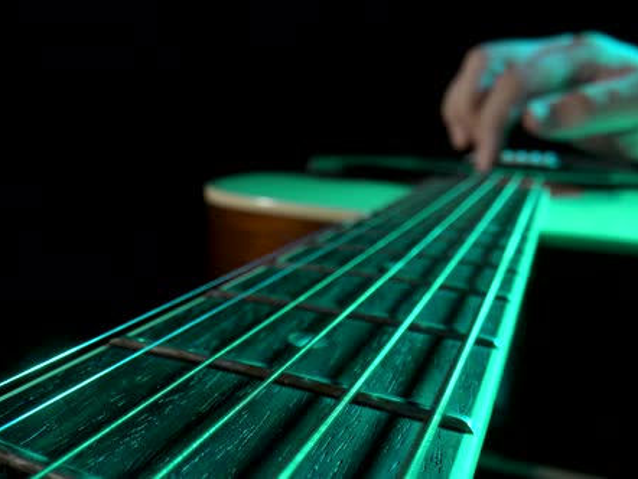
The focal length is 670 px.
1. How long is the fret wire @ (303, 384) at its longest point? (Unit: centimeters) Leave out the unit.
4.8
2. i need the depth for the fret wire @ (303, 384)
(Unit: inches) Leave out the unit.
3.5
